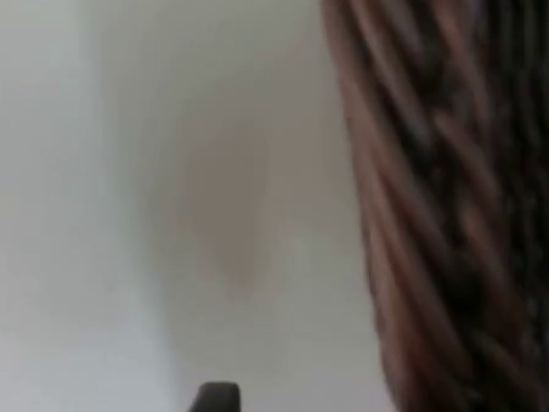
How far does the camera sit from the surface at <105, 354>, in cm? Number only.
15.0
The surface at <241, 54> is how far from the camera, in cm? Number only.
15.2
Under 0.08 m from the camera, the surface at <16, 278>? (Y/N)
N.
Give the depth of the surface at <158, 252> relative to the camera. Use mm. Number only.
151
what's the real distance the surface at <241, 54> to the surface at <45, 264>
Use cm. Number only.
5.7
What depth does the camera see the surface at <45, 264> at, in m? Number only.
0.145
